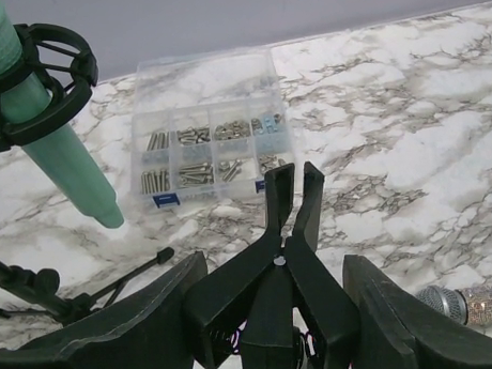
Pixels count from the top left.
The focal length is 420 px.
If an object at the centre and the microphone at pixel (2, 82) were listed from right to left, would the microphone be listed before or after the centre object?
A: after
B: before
A
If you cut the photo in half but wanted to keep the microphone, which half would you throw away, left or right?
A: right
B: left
A
